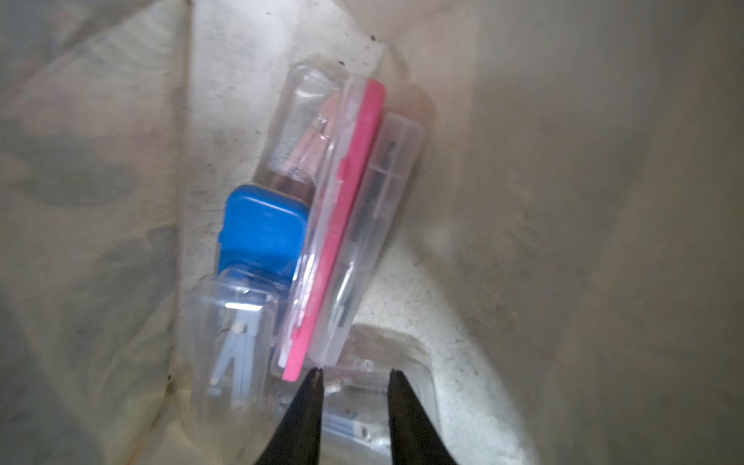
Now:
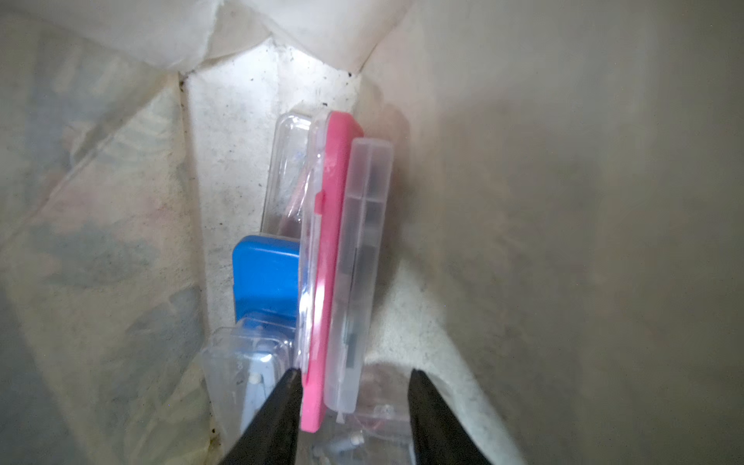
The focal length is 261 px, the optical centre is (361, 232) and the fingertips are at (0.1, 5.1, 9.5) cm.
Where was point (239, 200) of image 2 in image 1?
[233, 144]
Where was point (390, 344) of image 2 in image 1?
[372, 308]
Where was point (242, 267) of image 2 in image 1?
[236, 216]
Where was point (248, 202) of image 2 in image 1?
[242, 148]
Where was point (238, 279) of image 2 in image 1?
[228, 228]
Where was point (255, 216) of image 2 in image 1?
[247, 164]
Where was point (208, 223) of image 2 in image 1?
[195, 162]
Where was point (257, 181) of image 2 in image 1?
[255, 127]
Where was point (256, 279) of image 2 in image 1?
[248, 231]
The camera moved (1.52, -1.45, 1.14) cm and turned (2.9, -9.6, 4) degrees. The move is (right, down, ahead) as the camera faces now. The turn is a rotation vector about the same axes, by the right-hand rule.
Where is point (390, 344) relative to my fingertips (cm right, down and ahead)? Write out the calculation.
In image 1: (372, 308)
Lens distortion: small, but non-square pixels can throw off triangulation
Depth ≈ 13.1 cm
Right of the camera ≈ 1.5 cm
Down from the camera ≈ 5.2 cm
Offset = (right, down, depth) − fingertips = (1.5, 5.2, 13.1) − (0.1, 5.1, 9.5) = (1.4, 0.1, 3.6) cm
Would the fingertips close on that exact spot? no
